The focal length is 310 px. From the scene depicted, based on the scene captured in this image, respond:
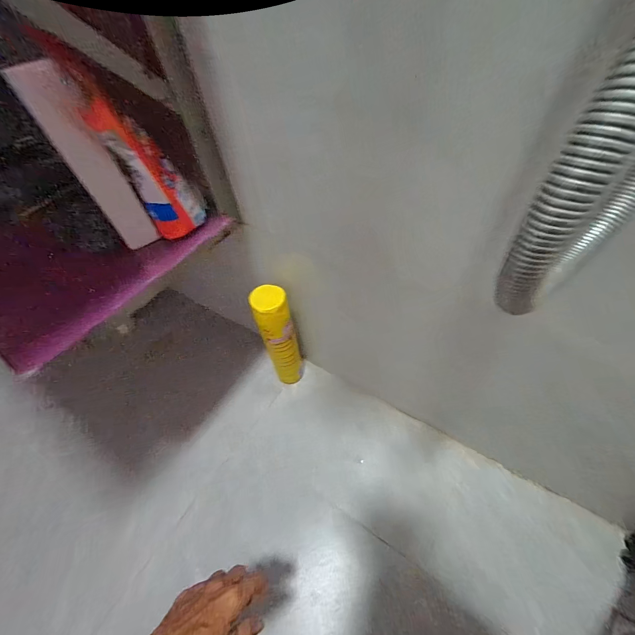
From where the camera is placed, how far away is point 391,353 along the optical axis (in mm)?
663

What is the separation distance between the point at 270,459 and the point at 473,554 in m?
0.394

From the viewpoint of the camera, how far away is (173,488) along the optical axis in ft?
2.024

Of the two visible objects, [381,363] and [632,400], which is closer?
[632,400]

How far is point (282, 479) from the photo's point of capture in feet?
1.980

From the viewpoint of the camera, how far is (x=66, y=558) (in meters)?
0.556

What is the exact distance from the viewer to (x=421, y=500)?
568 millimetres

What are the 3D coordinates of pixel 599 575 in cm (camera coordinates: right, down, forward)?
(44.7, 40.9, 48.3)

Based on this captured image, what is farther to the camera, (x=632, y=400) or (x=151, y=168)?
(x=632, y=400)

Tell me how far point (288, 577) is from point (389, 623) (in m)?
0.169

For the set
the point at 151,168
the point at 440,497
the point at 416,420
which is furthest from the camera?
the point at 416,420

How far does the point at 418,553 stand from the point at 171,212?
2.154 feet

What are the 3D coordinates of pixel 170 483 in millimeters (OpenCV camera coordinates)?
(-300, 339, 624)

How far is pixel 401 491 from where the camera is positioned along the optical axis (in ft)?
1.897

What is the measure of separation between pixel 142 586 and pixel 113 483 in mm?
192

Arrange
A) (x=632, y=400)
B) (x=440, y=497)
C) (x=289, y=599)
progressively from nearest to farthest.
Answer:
(x=632, y=400) < (x=289, y=599) < (x=440, y=497)

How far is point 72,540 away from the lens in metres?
0.570

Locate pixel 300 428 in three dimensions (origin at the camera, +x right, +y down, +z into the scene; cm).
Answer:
(-3.7, 24.0, 65.7)

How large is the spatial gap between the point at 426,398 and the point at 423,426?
5.8cm

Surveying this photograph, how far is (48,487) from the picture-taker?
25.82 inches

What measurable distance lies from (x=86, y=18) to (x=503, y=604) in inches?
34.29

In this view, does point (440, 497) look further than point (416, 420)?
No

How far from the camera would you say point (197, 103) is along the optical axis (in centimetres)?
36.7
